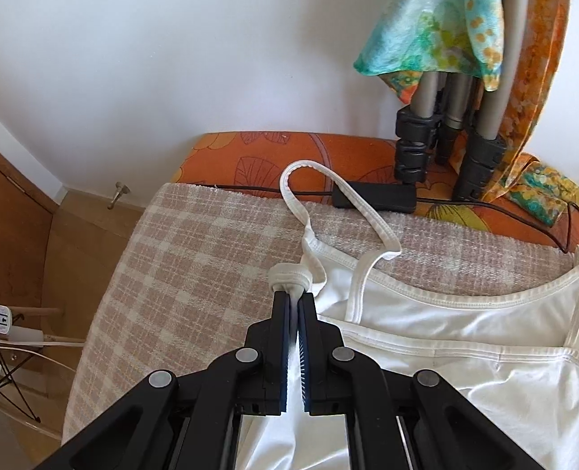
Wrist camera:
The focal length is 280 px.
(1) How far is the black power adapter at x=377, y=196 located from the colourful scarf at x=435, y=24, in centimeters? Tell me briefly.
Solution: approx 14 cm
(2) The orange patterned cloth at x=251, y=158 vs the colourful scarf at x=435, y=24, which is nearer the lens? Tell me briefly.
Solution: Going with the colourful scarf.
(3) How far is it from the camisole at x=489, y=350 over to the strap at x=373, y=220, in centimeters? Tell me briefly.
Solution: approx 13 cm
(4) Give the depth of the camisole at x=489, y=350 relative to the camera. (Unit: centimeters) Tell me briefly.
Solution: Roughly 14 cm from the viewpoint.
(5) What's the camera's distance to the strap at x=373, y=220, in centimeters? Tell me briefly.
Solution: 20 cm or so.
(6) Which is closer: the black power adapter at x=377, y=196, point x=474, y=86? Tell me briefly.
Solution: Closer: point x=474, y=86
